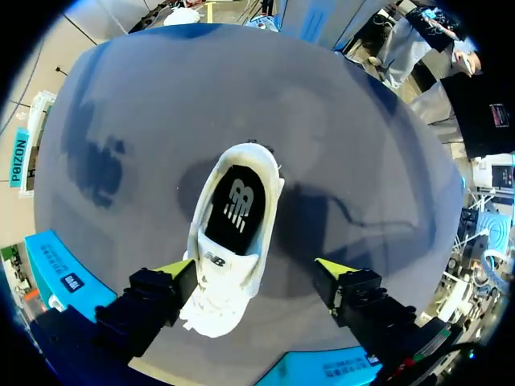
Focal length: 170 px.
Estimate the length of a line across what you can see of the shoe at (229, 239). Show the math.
Physical size: about 7.5 cm
Opposite edges: (189, 230), (268, 248)
Size in the image = sqrt((268 - 189)^2 + (248 - 230)^2) = 81 px
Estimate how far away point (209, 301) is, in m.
0.164
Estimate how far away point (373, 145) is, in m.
0.243
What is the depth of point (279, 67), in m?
0.230
